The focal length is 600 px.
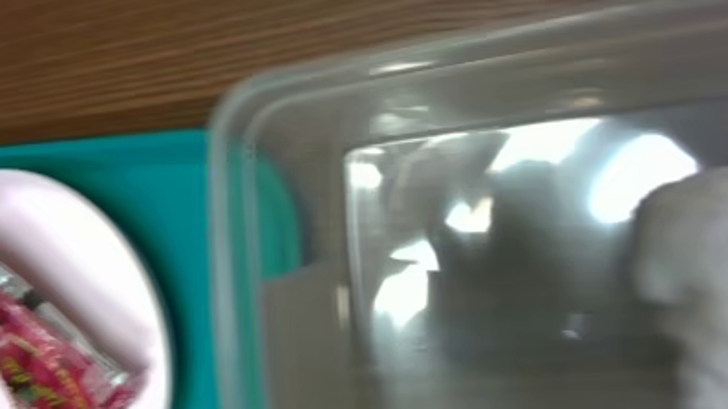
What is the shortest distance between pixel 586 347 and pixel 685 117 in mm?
92

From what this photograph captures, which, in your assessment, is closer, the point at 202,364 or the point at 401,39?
the point at 401,39

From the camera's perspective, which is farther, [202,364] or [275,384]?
[202,364]

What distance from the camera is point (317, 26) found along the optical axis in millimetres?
263

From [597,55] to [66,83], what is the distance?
0.808 ft

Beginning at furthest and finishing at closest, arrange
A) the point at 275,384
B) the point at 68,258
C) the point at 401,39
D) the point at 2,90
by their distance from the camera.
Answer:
the point at 2,90 → the point at 68,258 → the point at 401,39 → the point at 275,384

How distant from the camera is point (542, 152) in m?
0.238

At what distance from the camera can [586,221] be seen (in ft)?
0.773

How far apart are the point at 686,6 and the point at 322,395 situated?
0.629 feet

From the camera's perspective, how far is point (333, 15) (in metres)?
0.261

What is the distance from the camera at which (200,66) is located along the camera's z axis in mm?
276

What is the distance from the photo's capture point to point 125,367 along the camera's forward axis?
0.896 feet

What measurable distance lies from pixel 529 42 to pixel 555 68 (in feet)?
0.050

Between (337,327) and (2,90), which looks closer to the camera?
(337,327)

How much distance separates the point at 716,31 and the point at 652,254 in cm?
8.1

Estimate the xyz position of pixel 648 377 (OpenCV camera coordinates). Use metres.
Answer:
(0.107, 0.066, 0.232)

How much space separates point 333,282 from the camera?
24.1cm

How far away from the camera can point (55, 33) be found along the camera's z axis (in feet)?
0.965

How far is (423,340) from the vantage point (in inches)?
9.89

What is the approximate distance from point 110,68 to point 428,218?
0.570 ft

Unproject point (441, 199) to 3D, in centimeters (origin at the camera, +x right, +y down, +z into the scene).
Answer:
(3.1, -0.2, 24.7)

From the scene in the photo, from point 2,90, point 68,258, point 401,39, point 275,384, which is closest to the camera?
point 275,384

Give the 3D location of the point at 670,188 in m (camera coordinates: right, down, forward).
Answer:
(0.111, -0.005, 0.229)
